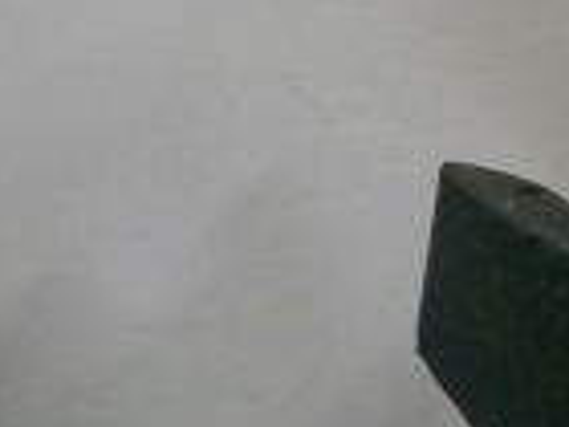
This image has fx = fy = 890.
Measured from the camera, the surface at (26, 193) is 0.13 m away.
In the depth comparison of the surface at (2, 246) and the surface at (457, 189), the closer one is the surface at (457, 189).
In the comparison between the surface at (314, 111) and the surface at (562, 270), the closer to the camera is the surface at (562, 270).
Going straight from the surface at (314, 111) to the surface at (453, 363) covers 0.07 m.
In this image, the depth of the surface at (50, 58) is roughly 0.15 m.
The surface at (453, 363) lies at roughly 0.10 m from the camera.
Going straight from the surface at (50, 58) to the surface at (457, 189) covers 0.08 m.
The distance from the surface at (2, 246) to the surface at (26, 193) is 0.01 m.
